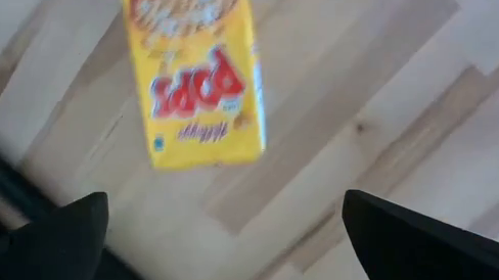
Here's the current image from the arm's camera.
- Is the separation between the yellow snack box at <196, 67> and the tool tip below 300 mm?
- Yep.
